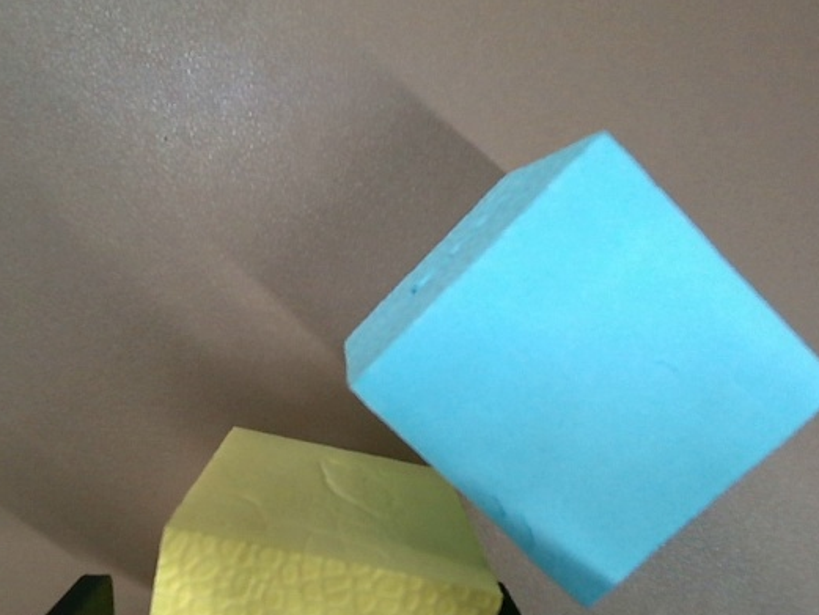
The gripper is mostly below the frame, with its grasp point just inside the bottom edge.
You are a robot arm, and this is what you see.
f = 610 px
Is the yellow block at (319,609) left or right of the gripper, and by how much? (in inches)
Right: 0.3 inches
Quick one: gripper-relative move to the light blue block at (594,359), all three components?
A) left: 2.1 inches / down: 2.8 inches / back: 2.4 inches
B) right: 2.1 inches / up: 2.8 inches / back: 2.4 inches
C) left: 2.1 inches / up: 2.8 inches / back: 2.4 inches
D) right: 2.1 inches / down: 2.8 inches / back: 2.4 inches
B)
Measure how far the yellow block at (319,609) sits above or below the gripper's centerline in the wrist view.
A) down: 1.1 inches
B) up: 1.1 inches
B)
